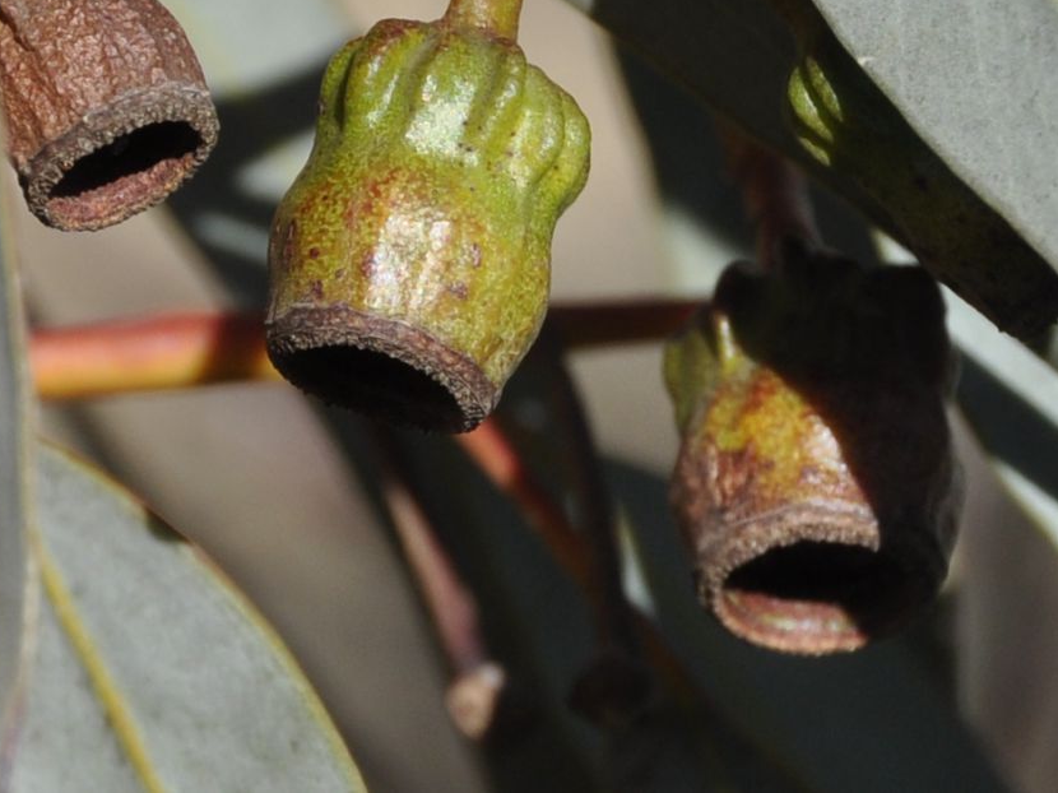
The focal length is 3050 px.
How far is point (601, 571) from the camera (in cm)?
12.6
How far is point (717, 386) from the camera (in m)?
0.109
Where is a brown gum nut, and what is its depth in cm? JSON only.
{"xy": [822, 468], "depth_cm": 10.6}
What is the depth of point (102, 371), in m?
0.119
